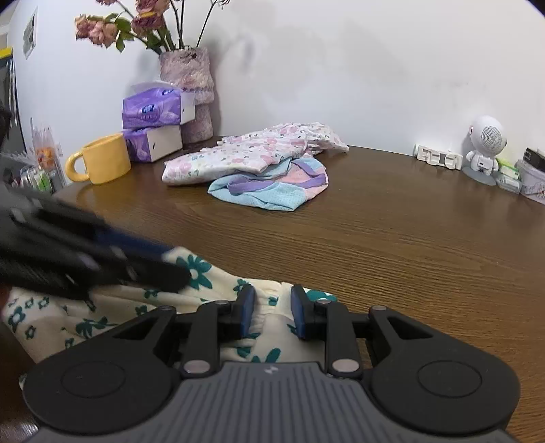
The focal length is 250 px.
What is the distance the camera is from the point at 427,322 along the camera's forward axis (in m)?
0.15

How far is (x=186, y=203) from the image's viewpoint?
0.31m

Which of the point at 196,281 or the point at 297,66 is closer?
the point at 196,281

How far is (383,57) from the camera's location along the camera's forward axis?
397 millimetres

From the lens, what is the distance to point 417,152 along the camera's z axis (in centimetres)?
45.3

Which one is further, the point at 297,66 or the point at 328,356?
the point at 297,66

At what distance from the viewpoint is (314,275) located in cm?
20.0

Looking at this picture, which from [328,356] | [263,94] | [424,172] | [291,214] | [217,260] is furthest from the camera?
[263,94]

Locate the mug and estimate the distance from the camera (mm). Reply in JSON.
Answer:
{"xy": [102, 158], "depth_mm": 388}

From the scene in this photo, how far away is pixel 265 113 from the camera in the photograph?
577 millimetres

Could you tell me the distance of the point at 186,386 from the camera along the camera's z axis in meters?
0.05

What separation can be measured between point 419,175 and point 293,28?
41.2cm

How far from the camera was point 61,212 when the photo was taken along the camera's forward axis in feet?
0.42

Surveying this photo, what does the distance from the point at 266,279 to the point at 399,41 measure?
1.709 feet

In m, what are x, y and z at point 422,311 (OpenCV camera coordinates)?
(0.112, 0.060, 0.160)

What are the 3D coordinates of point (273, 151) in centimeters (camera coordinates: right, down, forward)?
(0.1, -11.1, 34.6)

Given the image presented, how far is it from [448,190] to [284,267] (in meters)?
0.31

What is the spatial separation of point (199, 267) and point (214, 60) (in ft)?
1.99

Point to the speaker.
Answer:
(485,147)
